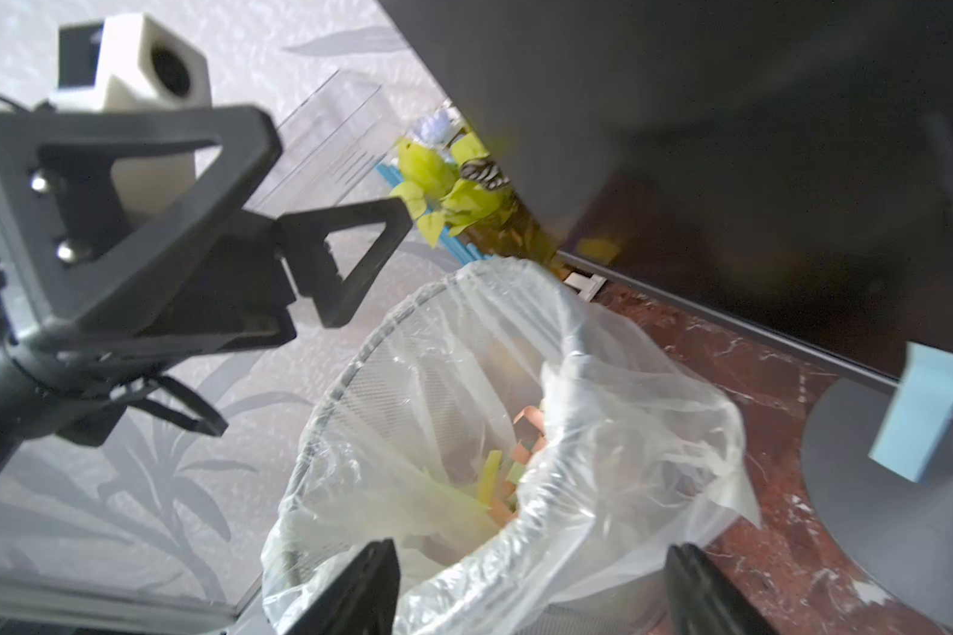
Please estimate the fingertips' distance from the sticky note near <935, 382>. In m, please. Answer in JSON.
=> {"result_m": 0.198}
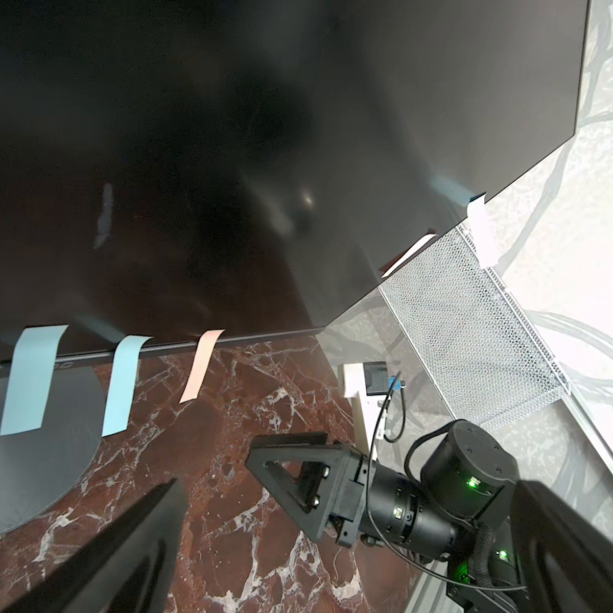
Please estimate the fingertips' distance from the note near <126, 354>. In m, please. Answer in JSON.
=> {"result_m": 0.229}
